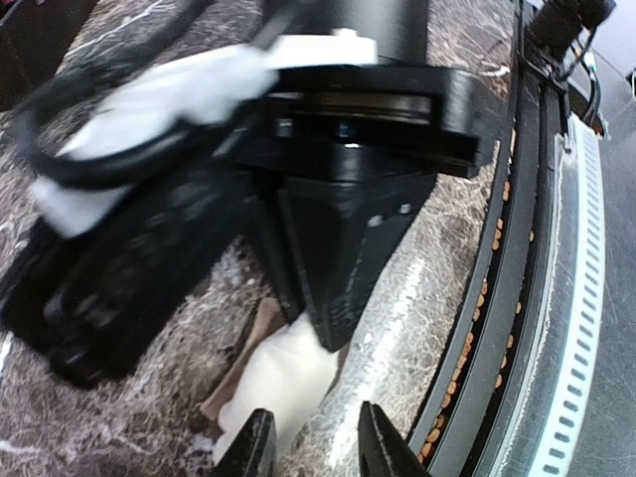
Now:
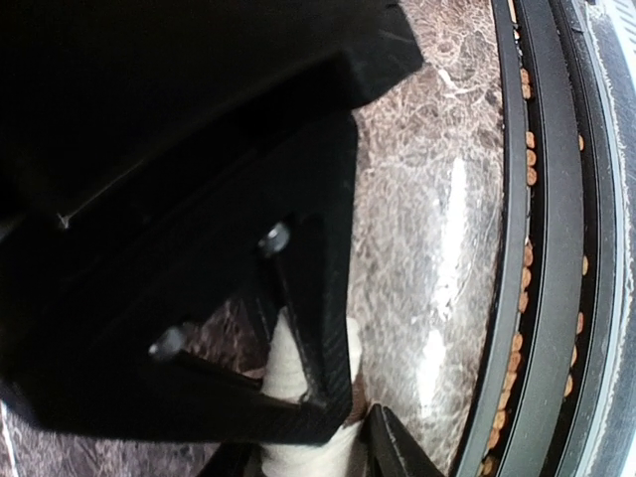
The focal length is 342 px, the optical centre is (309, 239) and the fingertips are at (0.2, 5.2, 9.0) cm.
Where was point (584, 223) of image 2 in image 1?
[522, 283]
